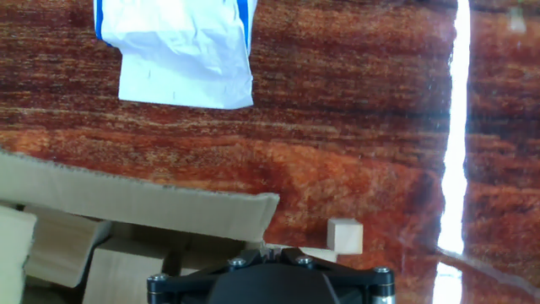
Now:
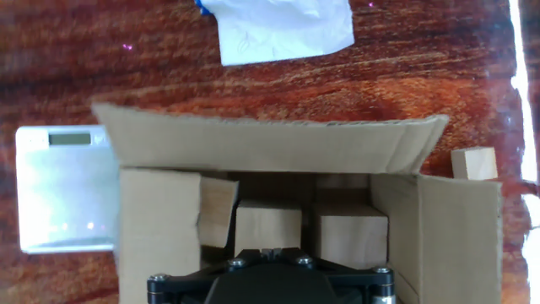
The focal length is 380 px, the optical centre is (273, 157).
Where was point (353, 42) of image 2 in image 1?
[252, 103]
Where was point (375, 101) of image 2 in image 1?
[265, 162]
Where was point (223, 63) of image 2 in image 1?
[119, 97]
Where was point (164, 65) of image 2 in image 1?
[57, 87]
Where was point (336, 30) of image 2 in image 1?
[237, 90]
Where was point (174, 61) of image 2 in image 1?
[69, 85]
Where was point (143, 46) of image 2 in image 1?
[39, 64]
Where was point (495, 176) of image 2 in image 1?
[359, 253]
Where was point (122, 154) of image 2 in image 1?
out of view
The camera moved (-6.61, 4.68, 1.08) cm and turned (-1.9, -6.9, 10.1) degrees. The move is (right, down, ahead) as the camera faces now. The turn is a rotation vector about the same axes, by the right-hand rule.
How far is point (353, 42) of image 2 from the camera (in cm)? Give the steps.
Match in image 1: (252, 103)
Lens distortion: small
Without the rotation = (252, 103) rotated by (1.9, 6.9, -10.1) degrees = (287, 91)
Parallax in x = 287 - 353 = -66 px
Pixels from centre = 287 - 273 = 14 px
Depth = (focal length · move right - pixels from centre · move ahead) / parallax = (380 · (-6.61) - 14 · 1.08) / (-66) = (-2511.8 - 15.12) / (-66) = -2526.92 / (-66) = 38.3 cm
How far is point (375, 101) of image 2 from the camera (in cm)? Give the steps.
Match in image 1: (265, 162)
Lens distortion: small
Without the rotation = (265, 162) rotated by (1.9, 6.9, -10.1) degrees = (311, 147)
Parallax in x = 311 - 375 = -64 px
Pixels from centre = 311 - 273 = 38 px
Depth = (focal length · move right - pixels from centre · move ahead) / parallax = (380 · (-6.61) - 38 · 1.08) / (-64) = (-2511.8 - 41.04) / (-64) = -2552.84 / (-64) = 39.9 cm
